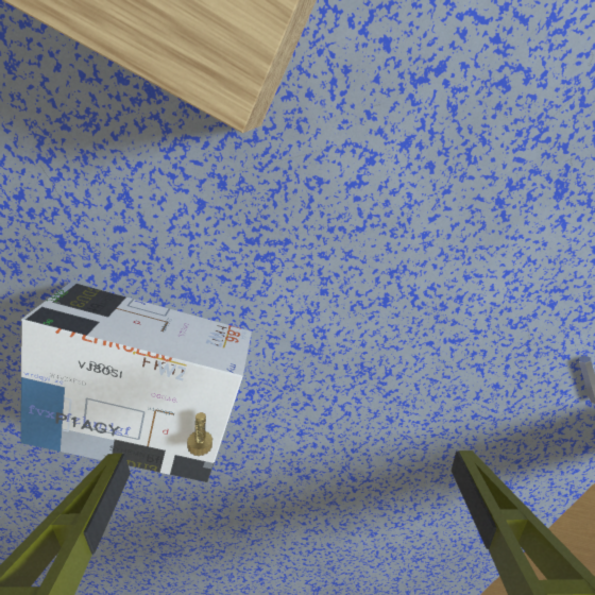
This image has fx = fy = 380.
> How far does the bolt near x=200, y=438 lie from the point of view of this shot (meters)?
Close to 0.21 m.
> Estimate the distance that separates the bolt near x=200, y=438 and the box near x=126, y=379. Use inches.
Approximately 2 in.
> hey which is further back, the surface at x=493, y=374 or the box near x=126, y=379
The surface at x=493, y=374, by depth.
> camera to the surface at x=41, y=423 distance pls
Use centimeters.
22 cm, roughly.
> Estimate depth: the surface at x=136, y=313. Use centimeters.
The surface at x=136, y=313 sits about 23 cm away.
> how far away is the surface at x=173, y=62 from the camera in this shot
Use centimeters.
I'd estimate 12 cm.
